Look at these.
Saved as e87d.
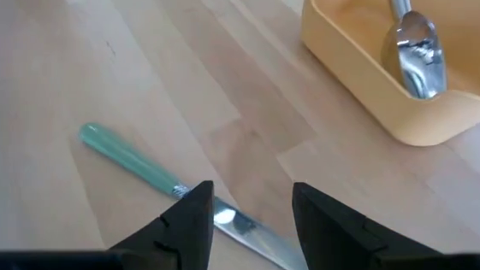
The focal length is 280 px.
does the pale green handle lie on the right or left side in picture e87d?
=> left
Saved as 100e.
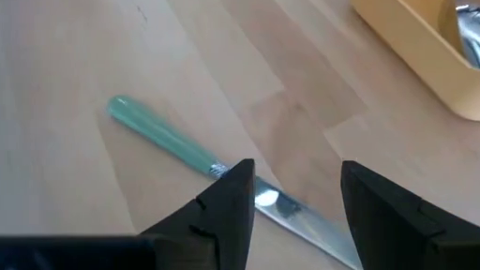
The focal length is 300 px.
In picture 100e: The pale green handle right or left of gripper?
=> left
